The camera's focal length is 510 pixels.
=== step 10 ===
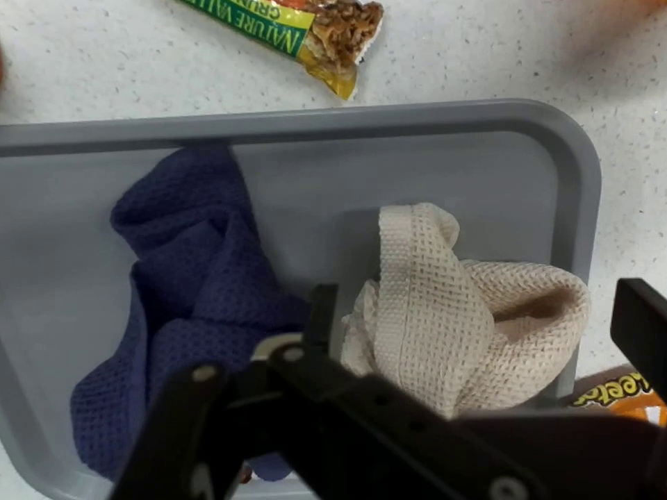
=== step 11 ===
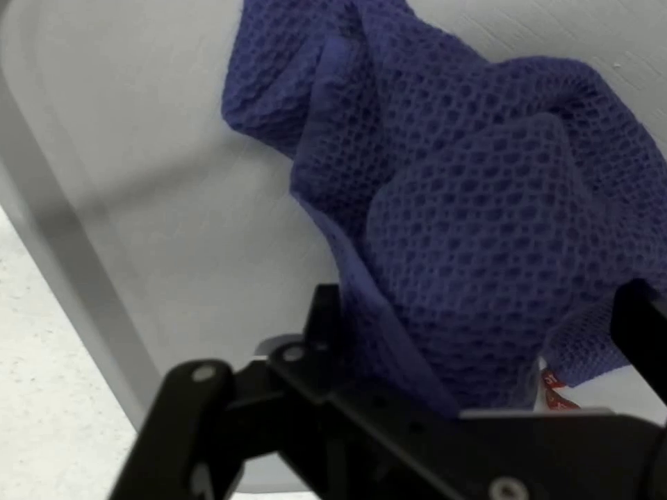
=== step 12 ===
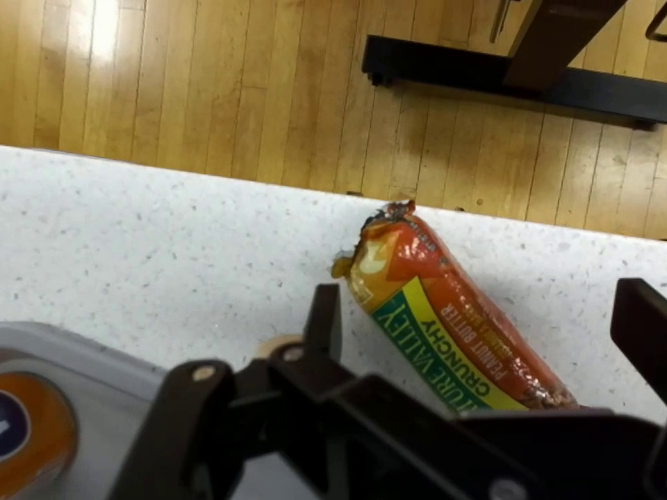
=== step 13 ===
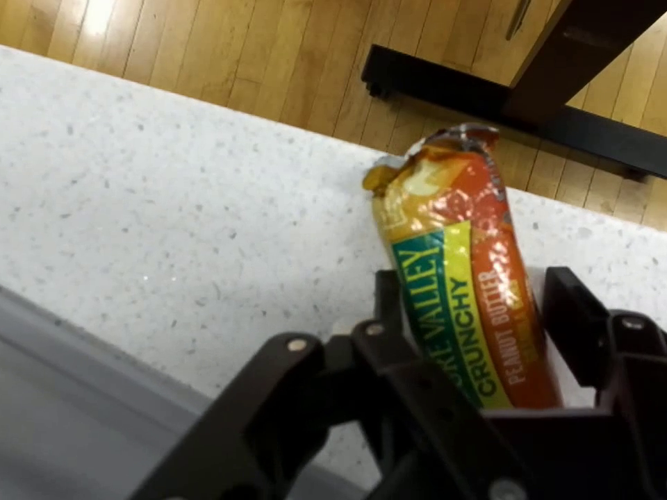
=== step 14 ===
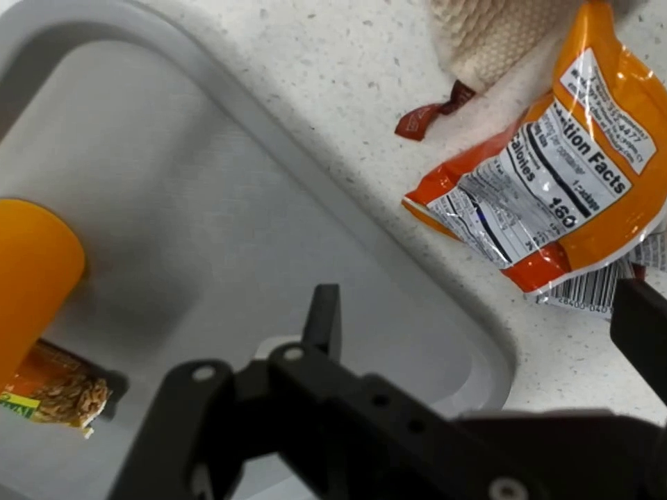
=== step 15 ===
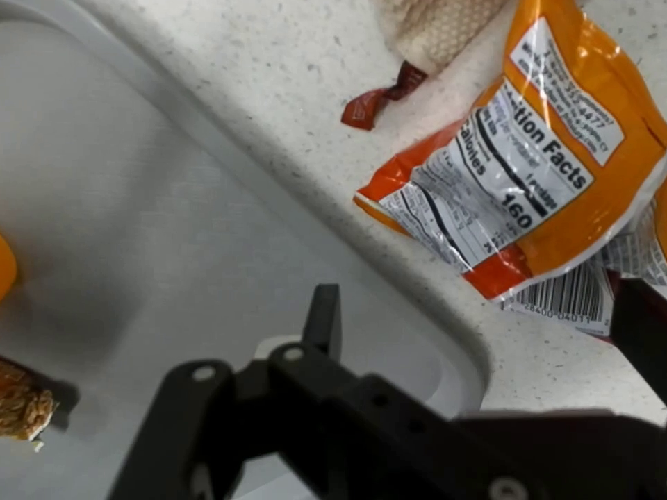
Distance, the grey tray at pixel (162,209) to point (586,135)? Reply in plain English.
The actual distance between the grey tray at pixel (162,209) and point (586,135) is close to 177 mm.
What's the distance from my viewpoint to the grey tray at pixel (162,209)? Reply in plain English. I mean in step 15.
Seen from the camera, the grey tray at pixel (162,209) lies at a depth of 234 mm.
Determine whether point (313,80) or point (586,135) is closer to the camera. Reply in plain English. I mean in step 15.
Looking at point (313,80) and point (586,135), what sits nearer the lens is point (586,135).
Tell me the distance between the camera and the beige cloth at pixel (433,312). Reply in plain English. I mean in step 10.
The beige cloth at pixel (433,312) appears at a camera distance of 259 mm.
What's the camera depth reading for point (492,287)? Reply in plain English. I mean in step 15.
Point (492,287) sits 174 mm from the camera.
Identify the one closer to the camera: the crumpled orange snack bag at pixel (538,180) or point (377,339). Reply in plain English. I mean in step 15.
In the depth comparison of the crumpled orange snack bag at pixel (538,180) and point (377,339), the closer one is the crumpled orange snack bag at pixel (538,180).
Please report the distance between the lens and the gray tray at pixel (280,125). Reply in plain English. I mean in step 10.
Along the camera's viewing axis, the gray tray at pixel (280,125) is 292 mm out.
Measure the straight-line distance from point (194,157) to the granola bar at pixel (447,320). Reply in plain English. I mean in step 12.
Between point (194,157) and the granola bar at pixel (447,320), the distance is 999 mm.
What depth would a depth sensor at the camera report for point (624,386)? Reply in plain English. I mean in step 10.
Seen from the camera, point (624,386) lies at a depth of 343 mm.
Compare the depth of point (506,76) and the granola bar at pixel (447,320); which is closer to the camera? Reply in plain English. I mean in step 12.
Point (506,76) and the granola bar at pixel (447,320) differ in depth, and the closer of them is the granola bar at pixel (447,320).
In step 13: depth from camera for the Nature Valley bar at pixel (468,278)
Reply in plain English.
The range from the camera to the Nature Valley bar at pixel (468,278) is 145 mm.
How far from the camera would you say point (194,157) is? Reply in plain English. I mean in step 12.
From where the picture was taken, point (194,157) is about 1107 mm away.
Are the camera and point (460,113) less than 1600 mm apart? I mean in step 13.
Yes.
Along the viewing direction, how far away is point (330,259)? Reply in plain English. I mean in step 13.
The range from the camera to point (330,259) is 182 mm.
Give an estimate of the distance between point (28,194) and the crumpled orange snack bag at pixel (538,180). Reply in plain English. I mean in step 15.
Point (28,194) and the crumpled orange snack bag at pixel (538,180) sit about 218 mm from each other.
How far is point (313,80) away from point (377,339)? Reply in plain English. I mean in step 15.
Point (313,80) and point (377,339) sit about 131 mm from each other.
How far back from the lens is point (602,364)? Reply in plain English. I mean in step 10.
From where the picture was taken, point (602,364) is about 349 mm away.
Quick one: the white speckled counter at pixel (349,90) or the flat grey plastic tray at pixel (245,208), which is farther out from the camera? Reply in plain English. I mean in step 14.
Depth comparison of the flat grey plastic tray at pixel (245,208) and the white speckled counter at pixel (349,90): the farther is the flat grey plastic tray.
